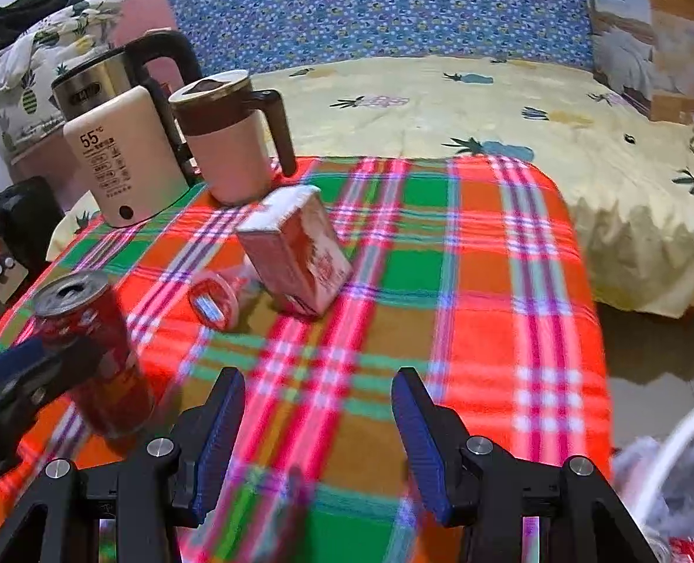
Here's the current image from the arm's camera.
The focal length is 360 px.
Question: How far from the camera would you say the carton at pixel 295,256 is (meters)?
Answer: It's about 0.217 meters away.

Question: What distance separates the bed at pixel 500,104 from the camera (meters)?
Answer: Close to 0.756 meters.

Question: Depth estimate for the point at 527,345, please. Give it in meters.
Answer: Its depth is about 0.202 meters.

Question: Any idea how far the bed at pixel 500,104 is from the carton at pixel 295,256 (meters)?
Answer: Roughly 0.798 meters.

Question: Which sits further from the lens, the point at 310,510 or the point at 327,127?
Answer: The more distant is the point at 327,127.

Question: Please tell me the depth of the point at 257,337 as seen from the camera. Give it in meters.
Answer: The depth is 0.238 meters.

